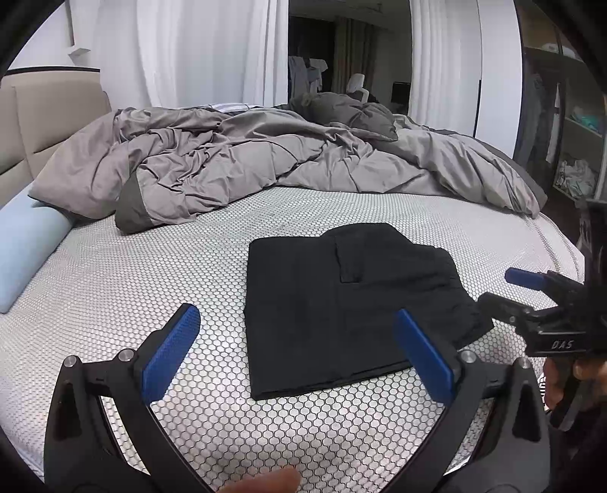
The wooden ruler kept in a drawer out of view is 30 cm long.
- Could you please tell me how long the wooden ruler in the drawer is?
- The wooden ruler is 30 cm long.
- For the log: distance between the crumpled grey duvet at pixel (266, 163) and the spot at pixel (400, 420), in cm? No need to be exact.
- 74cm
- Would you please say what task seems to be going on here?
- Someone seems to be using hand-held grippers to fold or arrange a black garment on a bed.
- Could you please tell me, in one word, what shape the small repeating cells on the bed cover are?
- Hexagonal
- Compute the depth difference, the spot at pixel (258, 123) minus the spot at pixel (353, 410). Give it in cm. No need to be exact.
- 53cm
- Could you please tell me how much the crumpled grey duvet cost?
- I'm sorry, but the photo can't tell me how much the duvet cost.
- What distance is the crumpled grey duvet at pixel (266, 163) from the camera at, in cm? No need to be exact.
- 73cm
